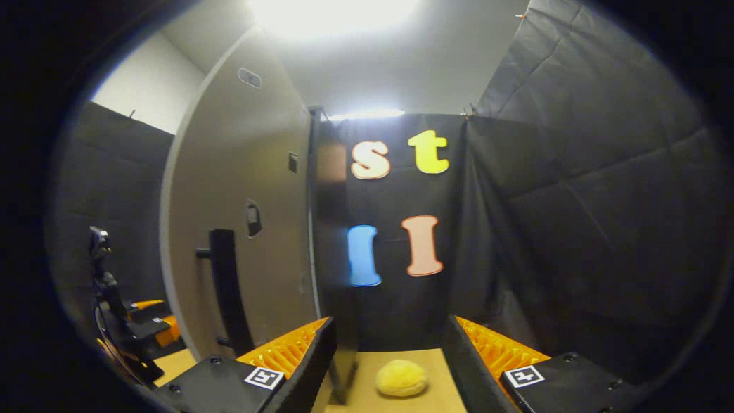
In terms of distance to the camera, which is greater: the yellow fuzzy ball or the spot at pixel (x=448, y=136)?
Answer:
the spot at pixel (x=448, y=136)
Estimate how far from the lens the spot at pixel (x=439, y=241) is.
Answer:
approx. 1059 millimeters
